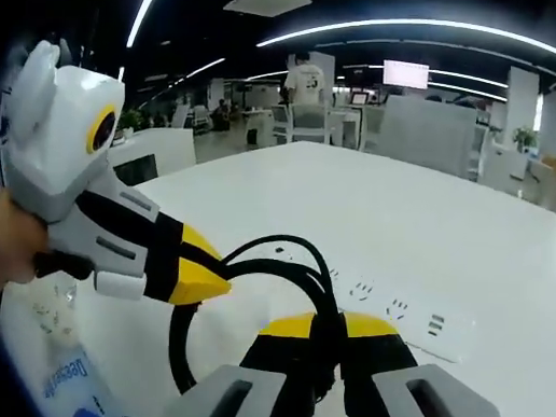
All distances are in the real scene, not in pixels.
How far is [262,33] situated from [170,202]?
5.034m

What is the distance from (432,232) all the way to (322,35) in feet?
17.278

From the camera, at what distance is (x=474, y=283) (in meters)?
0.186

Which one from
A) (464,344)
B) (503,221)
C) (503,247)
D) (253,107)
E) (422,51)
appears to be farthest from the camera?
(253,107)

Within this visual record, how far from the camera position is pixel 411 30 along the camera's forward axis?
2818mm

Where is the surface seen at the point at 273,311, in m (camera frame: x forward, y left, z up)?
(0.203, 0.008, -0.097)

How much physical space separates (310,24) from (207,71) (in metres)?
2.810

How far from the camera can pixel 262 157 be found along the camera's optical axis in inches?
28.54

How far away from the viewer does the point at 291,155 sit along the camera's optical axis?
732 mm

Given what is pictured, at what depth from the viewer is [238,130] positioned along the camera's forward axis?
5.330m

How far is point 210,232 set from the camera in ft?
1.111

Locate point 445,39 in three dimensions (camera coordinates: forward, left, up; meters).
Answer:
(2.621, -2.999, 3.415)

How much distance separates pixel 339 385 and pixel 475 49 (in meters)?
5.478

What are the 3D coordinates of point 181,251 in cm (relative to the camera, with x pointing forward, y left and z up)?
(14.9, 6.9, -2.9)

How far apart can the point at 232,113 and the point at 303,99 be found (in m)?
3.226

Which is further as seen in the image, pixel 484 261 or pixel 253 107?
pixel 253 107

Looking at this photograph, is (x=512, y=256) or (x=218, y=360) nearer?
(x=218, y=360)

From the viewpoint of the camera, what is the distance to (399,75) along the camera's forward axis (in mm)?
2343

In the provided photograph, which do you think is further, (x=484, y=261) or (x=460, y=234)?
(x=460, y=234)

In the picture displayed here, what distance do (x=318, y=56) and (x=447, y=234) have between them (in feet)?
16.745

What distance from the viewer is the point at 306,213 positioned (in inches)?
14.70

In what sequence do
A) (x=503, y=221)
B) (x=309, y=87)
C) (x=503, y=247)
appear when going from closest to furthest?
(x=503, y=247), (x=503, y=221), (x=309, y=87)

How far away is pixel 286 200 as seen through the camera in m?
0.421
